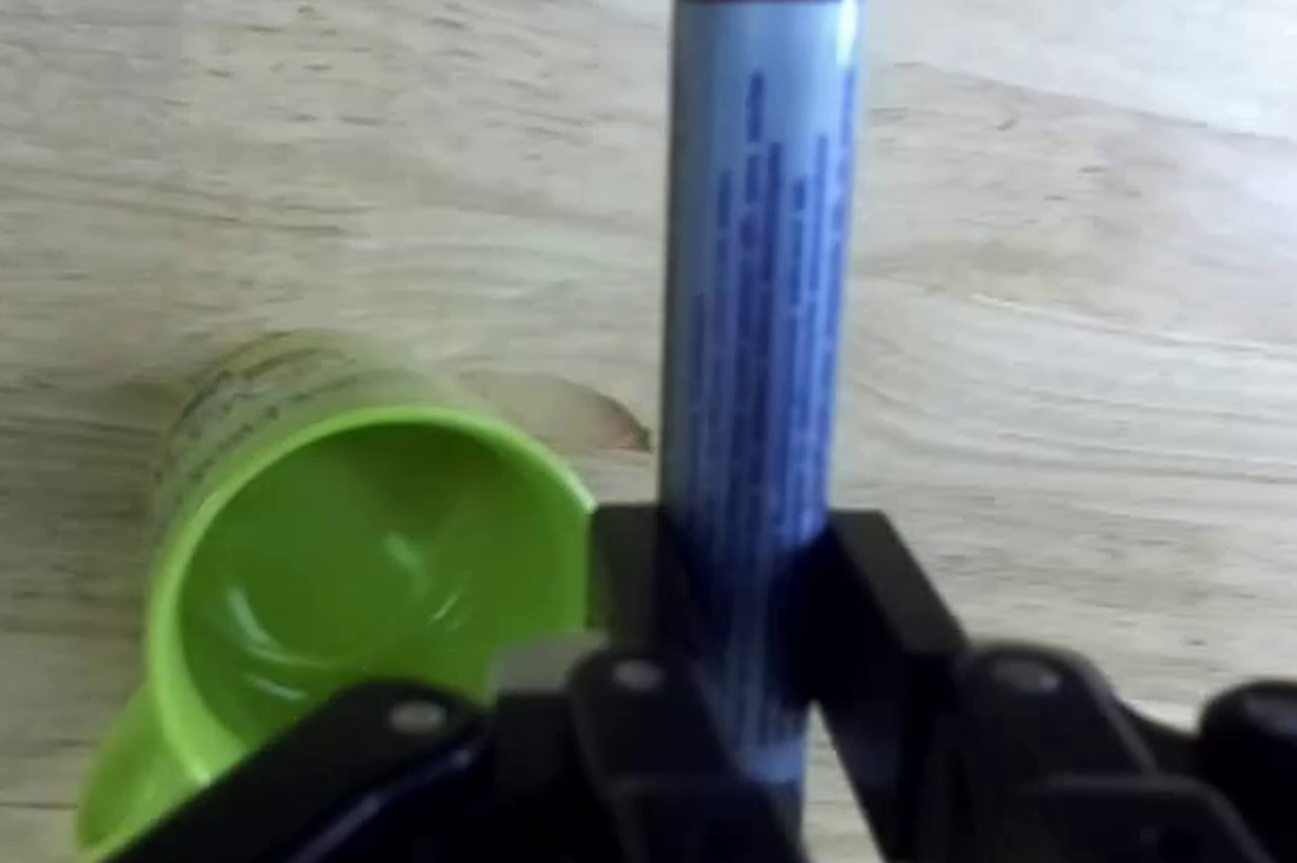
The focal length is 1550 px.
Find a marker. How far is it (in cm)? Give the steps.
Position in the image: (760, 261)
Edge pixels: (664, 353), (837, 363)
Size in the image = sqrt((837 - 664)^2 + (363 - 353)^2) = 173 px
Physical size ≈ 1.8 cm
Distance = focal length * physical size / size in the image = 1550 * 1.8 / 173 = 16.1 cm
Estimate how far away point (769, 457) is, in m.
0.16
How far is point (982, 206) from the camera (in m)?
0.39
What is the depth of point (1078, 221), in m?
0.39
